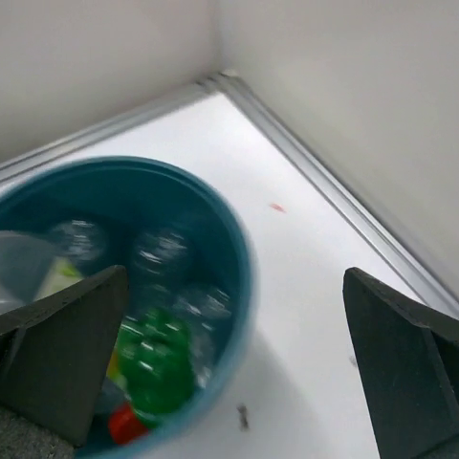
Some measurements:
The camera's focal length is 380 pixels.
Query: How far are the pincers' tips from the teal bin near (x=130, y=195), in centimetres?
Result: 25.5 centimetres
